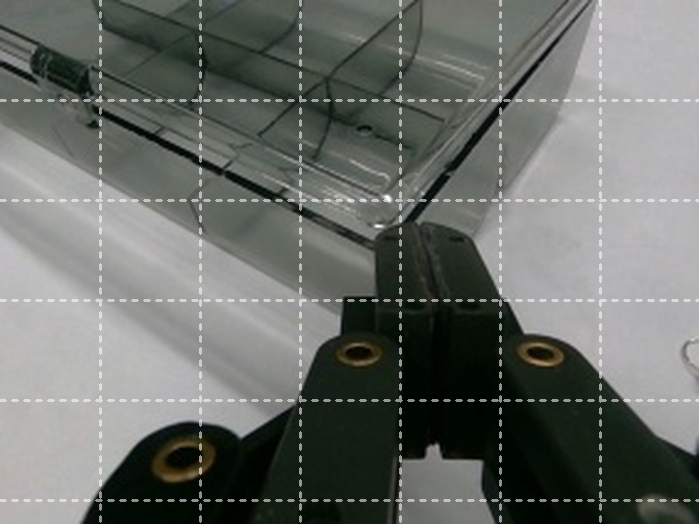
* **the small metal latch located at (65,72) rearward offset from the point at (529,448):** 3.0 inches
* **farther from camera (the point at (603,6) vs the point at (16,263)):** the point at (603,6)
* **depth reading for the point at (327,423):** 2.3 inches
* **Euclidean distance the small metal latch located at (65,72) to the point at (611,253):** 6.0 inches
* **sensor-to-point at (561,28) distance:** 5.5 inches
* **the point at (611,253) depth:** 5.9 inches
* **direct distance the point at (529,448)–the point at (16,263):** 6.3 inches
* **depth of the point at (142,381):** 5.4 inches
